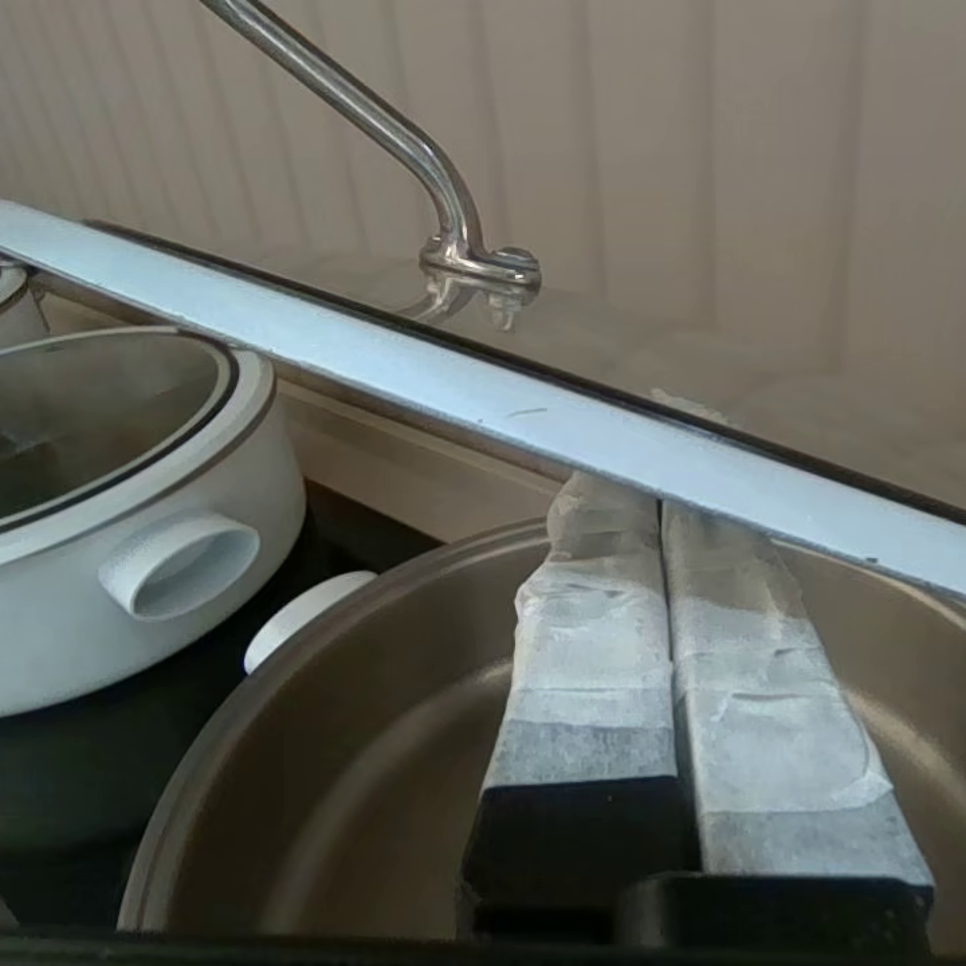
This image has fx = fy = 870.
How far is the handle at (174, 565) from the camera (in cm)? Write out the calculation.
True size ≈ 7.9 cm
Edges: (113, 599), (248, 526)
Apparent size = sqrt((248 - 113)^2 + (599 - 526)^2) = 153 px
Distance from the camera = focal length * true size / apparent size = 870 * 7.9 / 153 = 44.9 cm
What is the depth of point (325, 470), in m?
0.70
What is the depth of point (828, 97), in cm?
37.4
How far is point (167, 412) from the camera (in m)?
0.61
